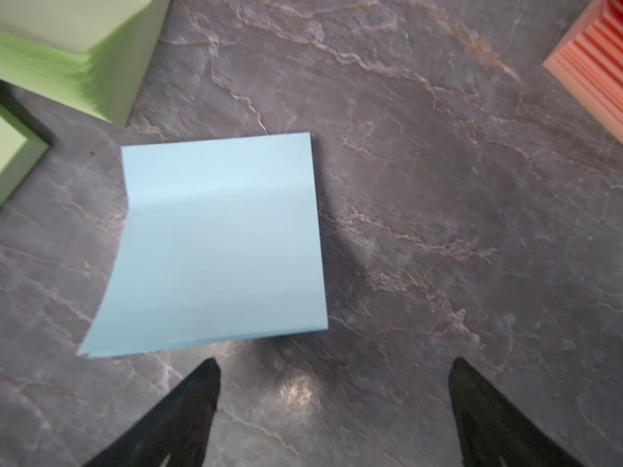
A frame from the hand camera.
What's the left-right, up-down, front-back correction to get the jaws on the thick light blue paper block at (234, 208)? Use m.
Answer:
left by 0.042 meters, up by 0.045 meters, forward by 0.041 meters
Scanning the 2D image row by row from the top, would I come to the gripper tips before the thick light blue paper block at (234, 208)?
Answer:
no
